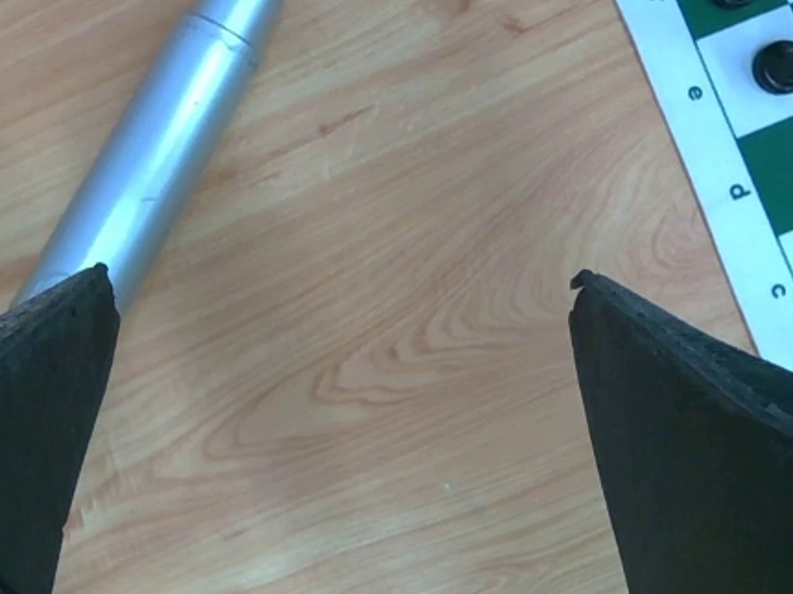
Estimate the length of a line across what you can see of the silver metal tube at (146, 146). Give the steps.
Real span ≈ 3.1 cm
Edge pixels: (115, 129), (200, 176)
Span in the image = √((200 - 115)² + (176 - 129)²) = 97 px
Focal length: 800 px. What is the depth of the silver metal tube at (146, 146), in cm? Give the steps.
Depth = focal length × real span / span in the image = 800 × 3.1 / 97 = 25.6 cm
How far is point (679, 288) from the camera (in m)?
0.28
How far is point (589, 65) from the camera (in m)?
0.28
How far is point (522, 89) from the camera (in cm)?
28.0
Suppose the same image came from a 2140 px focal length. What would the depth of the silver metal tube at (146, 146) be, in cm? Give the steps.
Depth = focal length × real span / span in the image = 2140 × 3.1 / 97 = 68.4 cm
